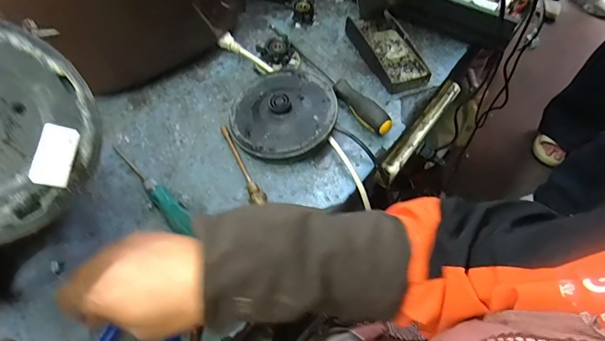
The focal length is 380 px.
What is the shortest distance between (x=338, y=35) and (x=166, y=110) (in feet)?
1.036

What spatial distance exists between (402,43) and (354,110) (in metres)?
0.169

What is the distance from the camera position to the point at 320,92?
1.721 feet

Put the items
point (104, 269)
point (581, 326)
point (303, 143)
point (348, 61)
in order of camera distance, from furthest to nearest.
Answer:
point (348, 61) > point (303, 143) > point (104, 269) > point (581, 326)

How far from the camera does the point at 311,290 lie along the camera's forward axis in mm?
317

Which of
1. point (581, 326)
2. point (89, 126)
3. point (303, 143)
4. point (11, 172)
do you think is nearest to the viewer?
point (581, 326)

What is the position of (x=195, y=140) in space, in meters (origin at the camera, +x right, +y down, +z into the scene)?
(-0.146, -0.041, 0.523)

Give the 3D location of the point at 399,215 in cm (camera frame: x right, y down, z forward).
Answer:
(9.8, 4.6, 38.7)

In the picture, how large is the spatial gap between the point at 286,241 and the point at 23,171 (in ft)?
0.623

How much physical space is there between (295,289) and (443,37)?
52.6 cm

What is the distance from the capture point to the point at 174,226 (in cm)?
42.3

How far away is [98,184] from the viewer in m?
0.488

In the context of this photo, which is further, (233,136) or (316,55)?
(316,55)

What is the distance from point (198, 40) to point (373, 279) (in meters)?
0.472

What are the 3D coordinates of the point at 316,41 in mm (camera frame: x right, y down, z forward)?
(24, -219, 651)

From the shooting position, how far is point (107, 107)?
22.09 inches

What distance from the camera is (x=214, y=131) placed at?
52.8 cm

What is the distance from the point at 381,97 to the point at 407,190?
862mm

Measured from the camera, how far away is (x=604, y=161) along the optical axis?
3.894 feet

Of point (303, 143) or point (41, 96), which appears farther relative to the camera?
point (303, 143)

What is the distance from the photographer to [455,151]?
59.24 inches

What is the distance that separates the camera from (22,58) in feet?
0.842

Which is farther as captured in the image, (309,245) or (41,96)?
(309,245)
